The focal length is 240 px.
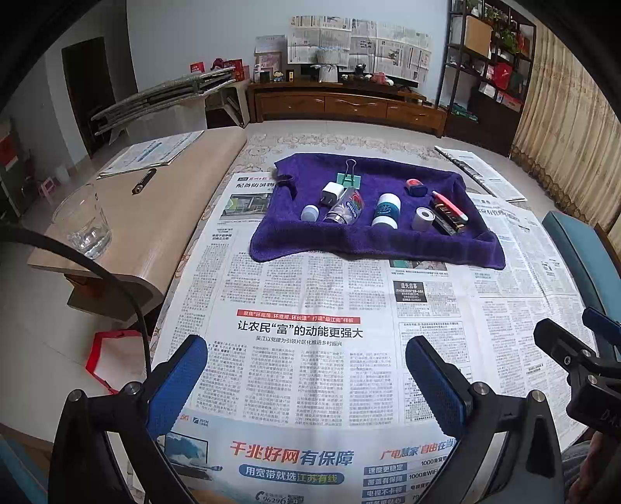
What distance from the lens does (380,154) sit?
1.664 ft

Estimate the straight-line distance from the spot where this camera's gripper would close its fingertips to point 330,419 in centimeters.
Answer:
11.7

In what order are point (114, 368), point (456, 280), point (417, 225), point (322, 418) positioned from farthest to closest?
point (114, 368) > point (417, 225) > point (456, 280) > point (322, 418)

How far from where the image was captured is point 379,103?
1648 mm

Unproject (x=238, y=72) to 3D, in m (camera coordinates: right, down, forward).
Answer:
(-0.606, -1.769, 1.522)

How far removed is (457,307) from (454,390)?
234 mm

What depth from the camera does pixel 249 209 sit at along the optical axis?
14.39 inches

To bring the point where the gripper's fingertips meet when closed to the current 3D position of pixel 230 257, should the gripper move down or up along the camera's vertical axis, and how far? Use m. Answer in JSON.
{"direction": "up", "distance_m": 0.051}

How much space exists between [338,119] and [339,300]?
2.102 metres

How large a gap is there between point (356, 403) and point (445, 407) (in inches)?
5.82

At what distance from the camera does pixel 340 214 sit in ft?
0.988

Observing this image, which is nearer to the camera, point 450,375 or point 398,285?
point 450,375

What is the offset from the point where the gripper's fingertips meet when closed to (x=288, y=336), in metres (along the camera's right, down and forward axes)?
(-0.019, 0.033, 0.107)

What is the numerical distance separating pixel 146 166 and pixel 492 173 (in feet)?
3.017

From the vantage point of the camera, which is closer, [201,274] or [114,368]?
[201,274]

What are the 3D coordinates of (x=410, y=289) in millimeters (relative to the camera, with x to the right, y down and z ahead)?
(126, 23, 272)

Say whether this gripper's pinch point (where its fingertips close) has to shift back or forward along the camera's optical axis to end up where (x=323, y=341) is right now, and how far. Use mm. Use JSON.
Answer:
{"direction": "forward", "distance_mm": 103}

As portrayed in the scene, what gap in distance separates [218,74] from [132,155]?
114.4cm

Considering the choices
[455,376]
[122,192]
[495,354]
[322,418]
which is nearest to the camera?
[455,376]

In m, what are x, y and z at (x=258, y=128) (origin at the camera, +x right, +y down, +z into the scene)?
(-0.405, -1.192, 1.734)

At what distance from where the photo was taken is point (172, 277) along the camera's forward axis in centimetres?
28.5

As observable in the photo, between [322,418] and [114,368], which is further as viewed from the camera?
[114,368]

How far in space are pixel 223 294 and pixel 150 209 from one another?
196mm

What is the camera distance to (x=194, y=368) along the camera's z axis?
0.297 feet

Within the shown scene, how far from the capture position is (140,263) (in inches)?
9.54

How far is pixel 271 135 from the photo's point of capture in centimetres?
57.8

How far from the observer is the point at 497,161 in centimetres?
168.5
